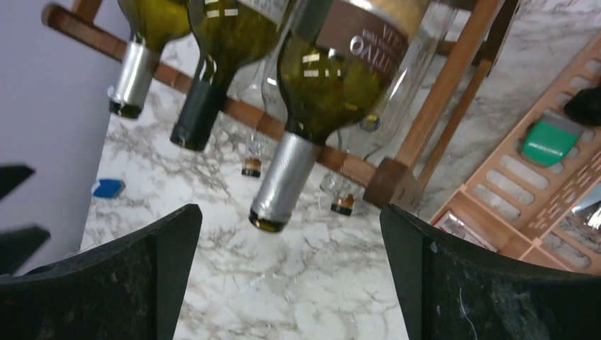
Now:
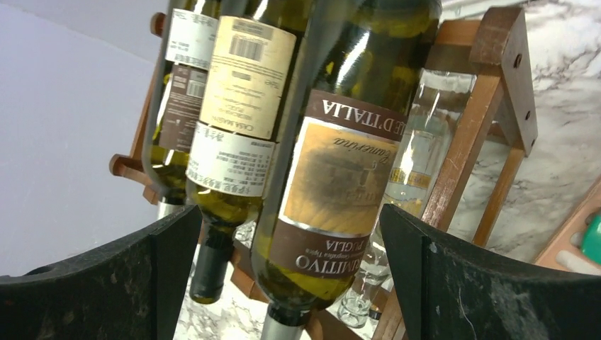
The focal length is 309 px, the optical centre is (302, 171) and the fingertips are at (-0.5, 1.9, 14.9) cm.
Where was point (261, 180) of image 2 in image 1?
[284, 3]
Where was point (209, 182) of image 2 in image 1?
out of view
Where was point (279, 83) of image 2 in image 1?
out of view
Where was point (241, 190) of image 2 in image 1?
[263, 6]
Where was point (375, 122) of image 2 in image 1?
out of view
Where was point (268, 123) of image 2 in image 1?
out of view
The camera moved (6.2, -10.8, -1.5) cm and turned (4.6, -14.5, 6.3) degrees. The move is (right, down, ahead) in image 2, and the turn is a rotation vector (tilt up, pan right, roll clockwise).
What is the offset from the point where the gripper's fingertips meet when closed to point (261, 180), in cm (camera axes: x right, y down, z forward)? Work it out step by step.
Match in image 1: (284, 3)
Lens distortion: small
With the camera's turn undone = (284, 3) rotated by (-4.6, 14.5, -6.3) degrees = (345, 31)
Parallax in y = 31 - 180 = -149 px
Pixels from centre = 31 - 171 = -140 px
Depth = (focal length * move down - pixels from centre * move ahead) / parallax = (309 * (-10.8) - (-140) * (-1.5)) / (-149) = (-3337.2 - 210) / (-149) = -3547.2 / (-149) = 23.8 cm
Right of the camera = (x - centre x) * depth / focal length = (261 - 302) * 23.8 / 309 = -3.2 cm
Down from the camera = (y - centre y) * depth / focal length = (180 - 171) * 23.8 / 309 = 0.7 cm
Offset = (right, down, depth) - fingertips = (-3.2, 0.7, 23.8) - (-0.5, 1.9, 14.9) = (-2.7, -1.2, 8.9) cm
Between the fingers? no
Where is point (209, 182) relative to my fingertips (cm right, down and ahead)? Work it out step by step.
Match in image 1: out of view, so can't triangulate
Estimated depth ≈ 23.0 cm
Right of the camera = (x - centre x) * depth / focal length = (209 - 302) * 23.0 / 309 = -6.9 cm
Down from the camera = (y - centre y) * depth / focal length = (182 - 171) * 23.0 / 309 = 0.8 cm
Offset = (right, down, depth) - fingertips = (-6.9, 0.8, 23.0) - (-0.5, 1.9, 14.9) = (-6.4, -1.1, 8.1) cm
Between the fingers? no
